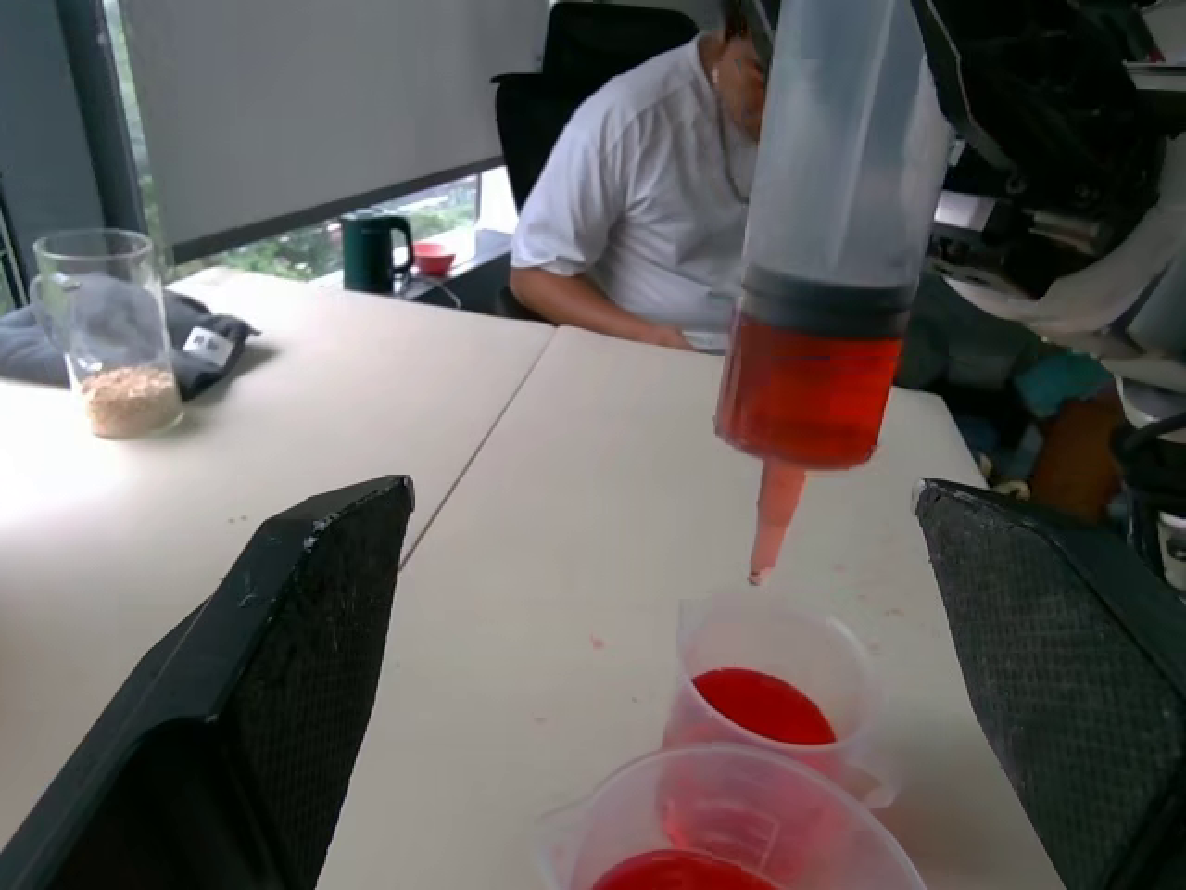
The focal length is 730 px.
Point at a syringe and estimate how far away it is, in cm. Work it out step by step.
Pixel: (827, 206)
Opposite edges: (743, 278), (908, 304)
Size in the image = √((908 − 743)² + (304 − 278)²) = 167 px
Actual size ≈ 3.4 cm
Distance from the camera = focal length × actual size / size in the image = 730 × 3.4 / 167 = 14.9 cm
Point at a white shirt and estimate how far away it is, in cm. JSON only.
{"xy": [638, 188], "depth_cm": 97.6}
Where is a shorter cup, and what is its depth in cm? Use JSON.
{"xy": [771, 690], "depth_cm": 29.2}
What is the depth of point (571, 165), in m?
0.97
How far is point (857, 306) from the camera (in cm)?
14.8
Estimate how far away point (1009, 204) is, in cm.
15.6
